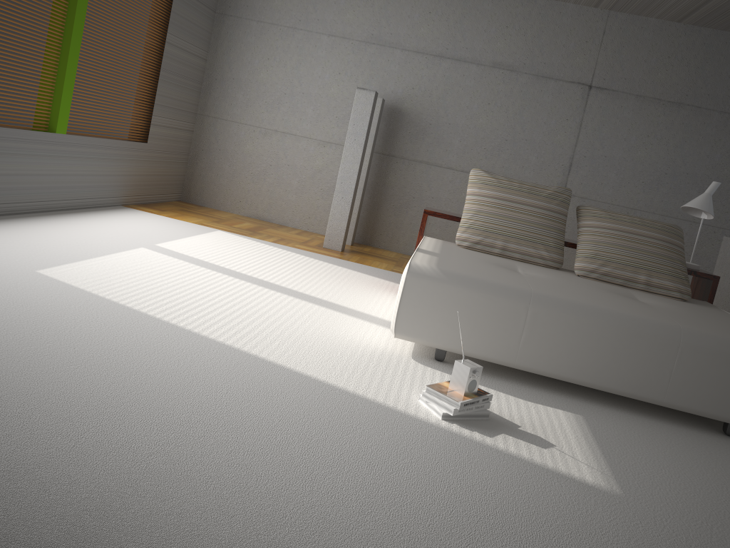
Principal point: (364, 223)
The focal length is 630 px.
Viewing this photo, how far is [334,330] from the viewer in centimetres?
367

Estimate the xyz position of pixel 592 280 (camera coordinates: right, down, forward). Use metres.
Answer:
(1.57, 0.40, 4.36)

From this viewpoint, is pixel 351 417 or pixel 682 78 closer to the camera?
pixel 351 417

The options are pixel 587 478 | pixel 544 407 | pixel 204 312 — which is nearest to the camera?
pixel 587 478

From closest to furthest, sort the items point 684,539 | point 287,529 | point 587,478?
1. point 287,529
2. point 684,539
3. point 587,478

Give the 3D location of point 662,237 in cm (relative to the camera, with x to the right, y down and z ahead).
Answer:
(215, 10, 454)

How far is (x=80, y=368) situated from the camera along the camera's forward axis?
241 cm

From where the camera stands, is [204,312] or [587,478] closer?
[587,478]

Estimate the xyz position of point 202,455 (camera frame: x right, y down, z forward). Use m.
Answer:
(-0.51, 0.73, 1.98)

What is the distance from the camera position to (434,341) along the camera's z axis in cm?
341

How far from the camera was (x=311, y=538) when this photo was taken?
66.2 inches

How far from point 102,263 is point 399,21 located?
4.62 m

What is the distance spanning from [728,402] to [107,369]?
2.97 meters

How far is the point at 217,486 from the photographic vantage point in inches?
71.8

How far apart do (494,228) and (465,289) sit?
1327 mm

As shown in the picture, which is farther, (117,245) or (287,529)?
(117,245)

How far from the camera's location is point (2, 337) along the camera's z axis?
2536mm

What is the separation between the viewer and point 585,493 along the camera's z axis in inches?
90.3

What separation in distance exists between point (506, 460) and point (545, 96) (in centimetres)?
540

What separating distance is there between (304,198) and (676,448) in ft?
17.3

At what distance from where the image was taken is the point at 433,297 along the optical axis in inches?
134

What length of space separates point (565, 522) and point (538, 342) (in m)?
1.35

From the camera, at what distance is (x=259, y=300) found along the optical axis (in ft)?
13.0
